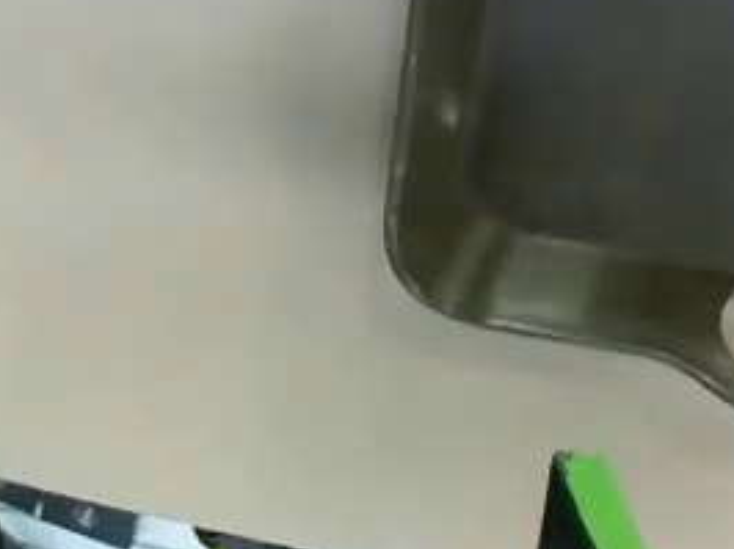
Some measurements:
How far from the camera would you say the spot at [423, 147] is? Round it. 26 cm.
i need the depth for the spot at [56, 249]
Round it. 32 cm.
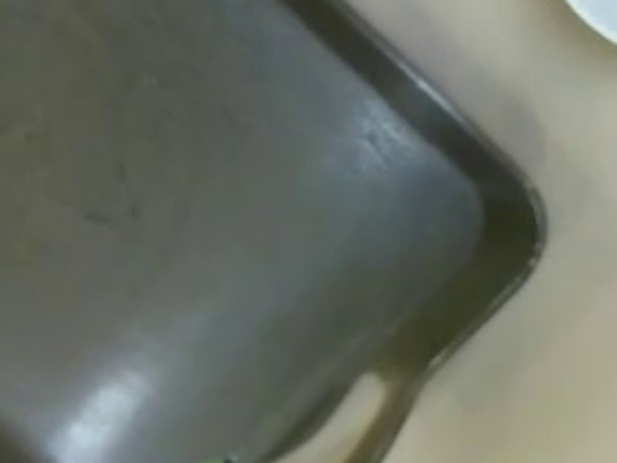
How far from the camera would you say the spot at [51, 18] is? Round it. 30 cm.
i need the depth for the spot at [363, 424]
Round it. 33 cm.
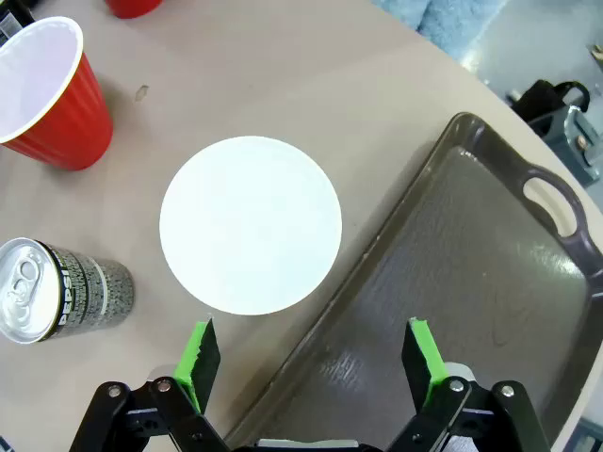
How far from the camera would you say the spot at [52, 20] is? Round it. 14 cm.
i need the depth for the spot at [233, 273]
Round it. 20 cm.
